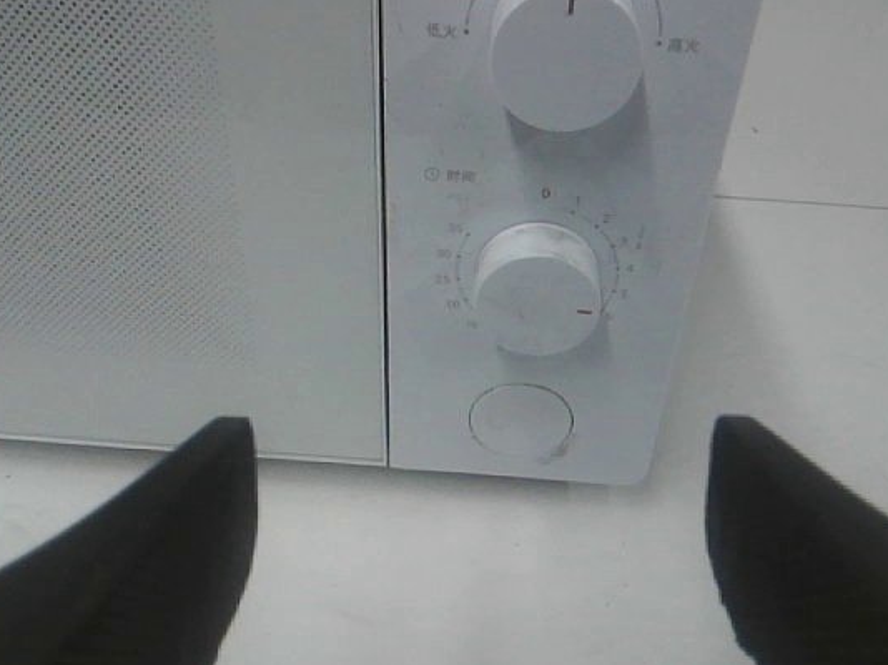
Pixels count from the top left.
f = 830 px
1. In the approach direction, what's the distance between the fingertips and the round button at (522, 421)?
Around 146 millimetres forward.
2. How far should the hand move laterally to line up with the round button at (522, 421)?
Close to 16 millimetres to the right.
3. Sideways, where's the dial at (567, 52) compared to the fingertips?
Just about 22 millimetres to the right.
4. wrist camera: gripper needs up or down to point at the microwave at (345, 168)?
Up, toward the microwave at (345, 168).
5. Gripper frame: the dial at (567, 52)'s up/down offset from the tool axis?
A correction of 47 millimetres up.
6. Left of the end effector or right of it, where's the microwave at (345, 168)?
Going by the photo, left.
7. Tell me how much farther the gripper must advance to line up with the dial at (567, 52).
The dial at (567, 52) is 99 millimetres ahead.
